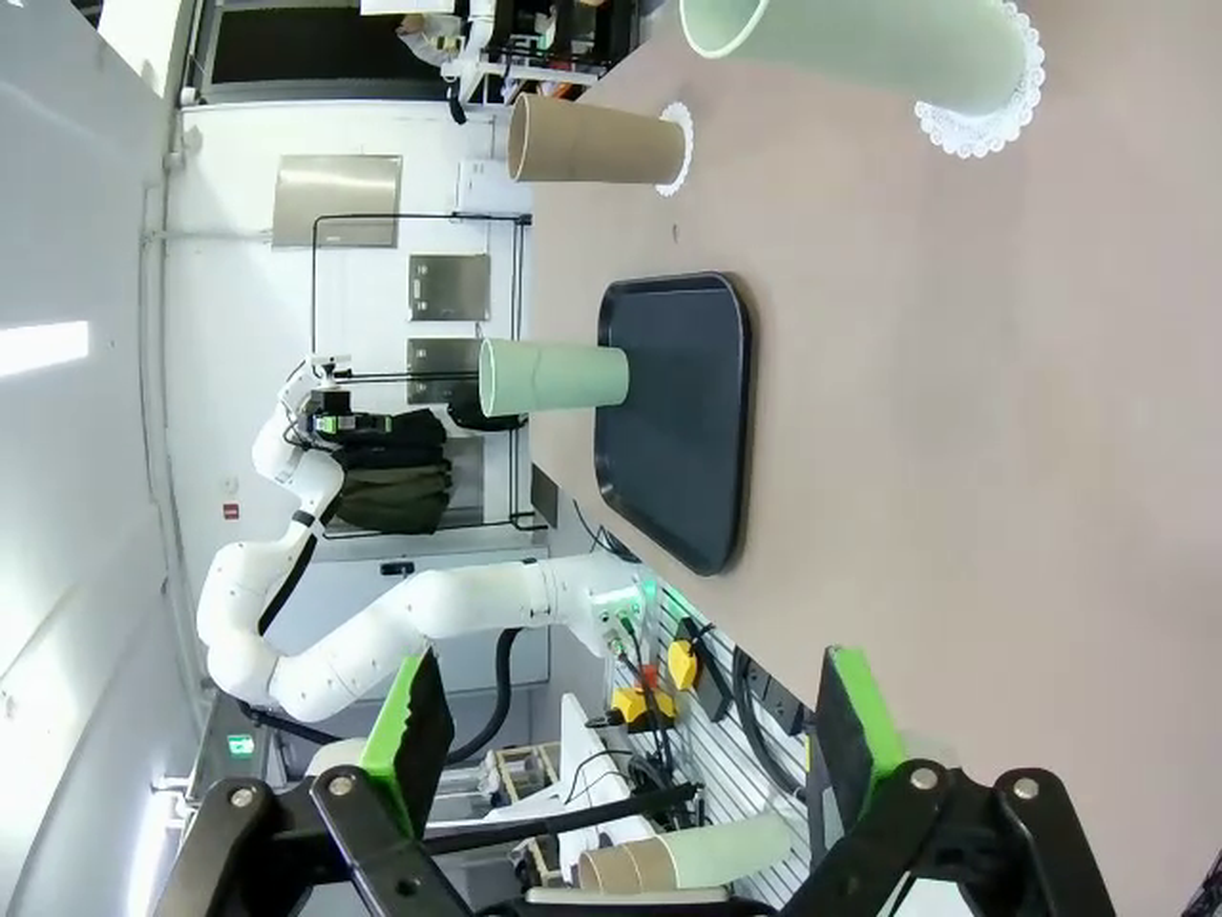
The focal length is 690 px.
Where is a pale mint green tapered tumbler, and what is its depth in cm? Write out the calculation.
Position in the image: (527, 377)
Opposite edges: (554, 344), (554, 409)
Size in pixels = 409 - 344 = 65 px
True size ≈ 7.1 cm
Distance = focal length × true size / size in pixels = 690 × 7.1 / 65 = 75.4 cm
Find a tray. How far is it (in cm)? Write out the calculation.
Position in the image: (673, 444)
Opposite edges: (667, 550), (677, 277)
Size in pixels = √((677 - 667)² + (550 - 277)²) = 273 px
True size ≈ 26.4 cm
Distance = focal length × true size / size in pixels = 690 × 26.4 / 273 = 66.7 cm
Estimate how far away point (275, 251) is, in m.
3.823
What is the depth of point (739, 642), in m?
0.572
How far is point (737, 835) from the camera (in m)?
0.736
